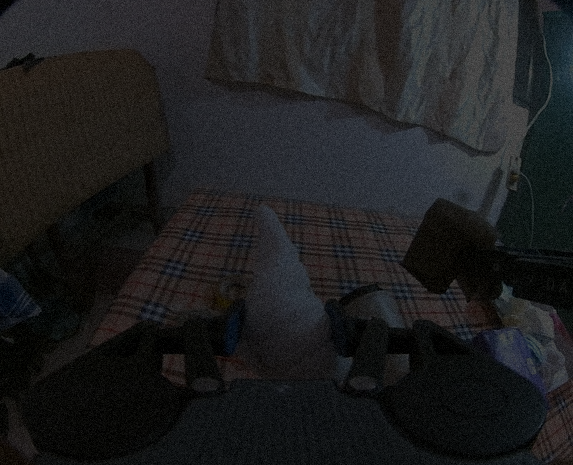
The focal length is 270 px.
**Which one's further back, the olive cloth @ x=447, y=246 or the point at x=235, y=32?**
the point at x=235, y=32

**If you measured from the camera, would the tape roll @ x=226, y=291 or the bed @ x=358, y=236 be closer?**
the tape roll

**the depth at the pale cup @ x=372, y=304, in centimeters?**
roughly 30.5 cm

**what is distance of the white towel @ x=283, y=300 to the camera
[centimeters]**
roughly 12.8 cm

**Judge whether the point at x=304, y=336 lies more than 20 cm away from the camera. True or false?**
false

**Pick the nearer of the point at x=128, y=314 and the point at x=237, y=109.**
the point at x=128, y=314

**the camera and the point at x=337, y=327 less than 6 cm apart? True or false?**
false

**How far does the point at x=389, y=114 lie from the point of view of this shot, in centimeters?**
roughly 89.4 cm

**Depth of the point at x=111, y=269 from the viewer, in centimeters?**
roughly 97.4 cm

